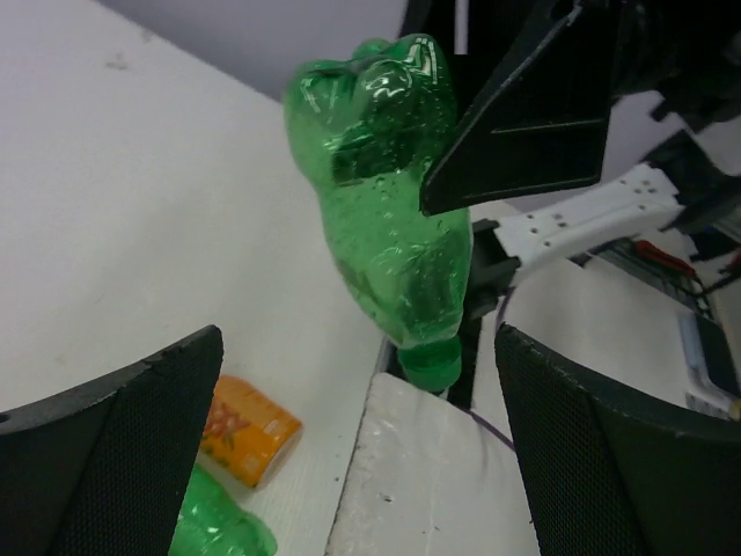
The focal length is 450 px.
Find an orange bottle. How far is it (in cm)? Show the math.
Location: (250, 434)
Opposite edges: (220, 462), (266, 399)
Span in the image = √((266 - 220)² + (462 - 399)²) = 78 px
True span ≈ 5.7 cm
Distance from the camera = focal length · true span / span in the image = 450 · 5.7 / 78 = 32.9 cm
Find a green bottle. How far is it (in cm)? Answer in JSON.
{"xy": [372, 116], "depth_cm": 14.2}
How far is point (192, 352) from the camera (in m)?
0.129
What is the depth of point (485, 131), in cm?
15.3
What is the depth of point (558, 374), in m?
0.100
